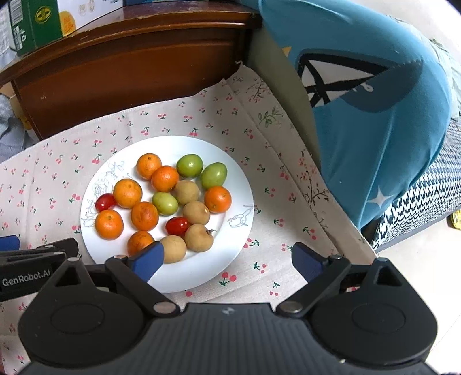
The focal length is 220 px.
<question>Considering only width, is the green fruit seen at (189, 166) too wide to pass between fingers opened to 20 millimeters?</question>
<answer>yes</answer>
<question>in the photo, does the white plate seen at (197, 268) have to go down or up to get to the green fruit seen at (189, 166)?</question>
<answer>up</answer>
<question>Looking at the picture, is the white plate seen at (197, 268) down or up from the wooden headboard seen at (138, 55)? Just say which.</question>
<answer>down</answer>
